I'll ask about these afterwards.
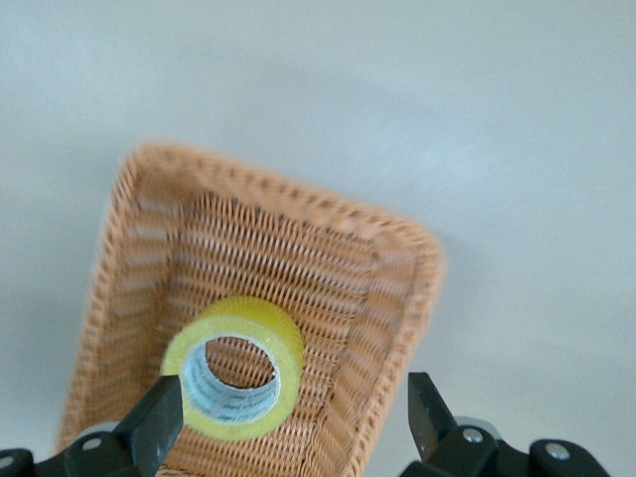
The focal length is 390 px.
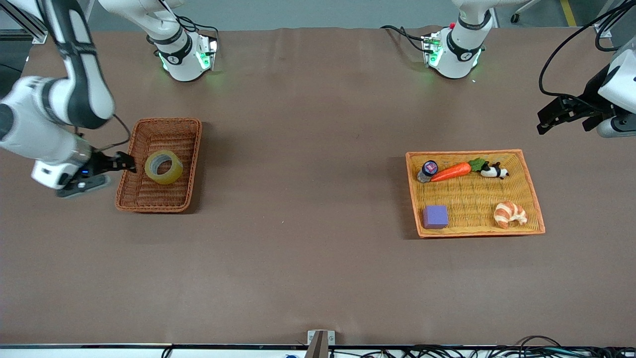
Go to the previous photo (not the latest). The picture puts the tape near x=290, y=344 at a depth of 306 millimeters.
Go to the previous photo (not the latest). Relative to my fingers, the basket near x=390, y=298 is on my right.
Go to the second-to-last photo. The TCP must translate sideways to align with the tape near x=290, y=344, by 12 millimeters left.
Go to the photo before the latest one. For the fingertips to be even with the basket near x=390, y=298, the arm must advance 131 millimeters.
